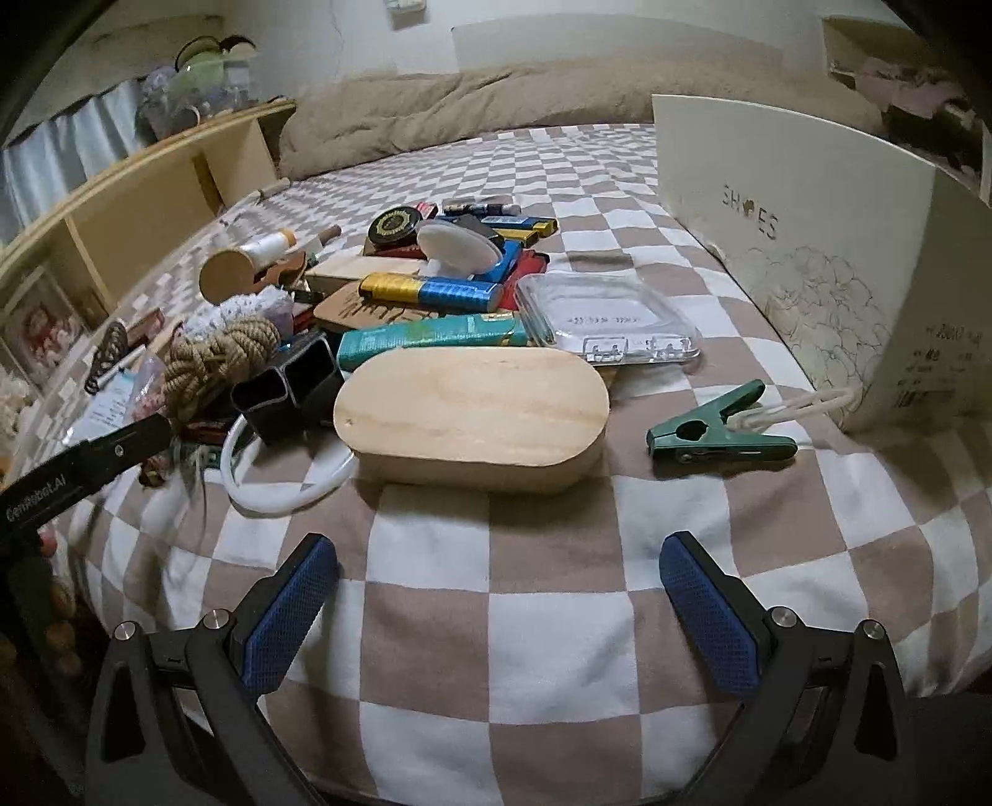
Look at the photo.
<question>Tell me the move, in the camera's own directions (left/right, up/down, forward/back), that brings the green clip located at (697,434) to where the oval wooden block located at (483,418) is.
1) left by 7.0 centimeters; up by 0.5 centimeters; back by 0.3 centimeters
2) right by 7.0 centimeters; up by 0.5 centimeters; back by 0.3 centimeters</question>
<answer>1</answer>
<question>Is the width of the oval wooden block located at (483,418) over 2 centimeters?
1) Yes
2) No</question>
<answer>1</answer>
